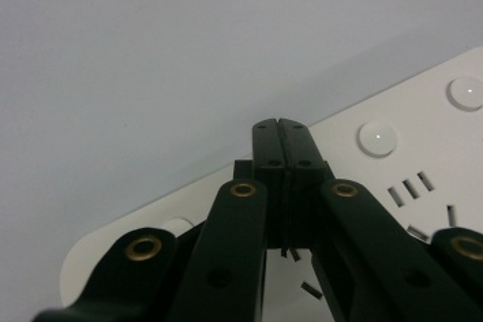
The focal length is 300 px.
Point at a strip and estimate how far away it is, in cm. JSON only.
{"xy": [445, 152], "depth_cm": 11.2}
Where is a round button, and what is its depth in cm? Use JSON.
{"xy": [378, 137], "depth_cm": 11.4}
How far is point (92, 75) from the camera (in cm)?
17.7
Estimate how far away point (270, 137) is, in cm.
10.0
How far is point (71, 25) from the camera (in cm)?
19.2
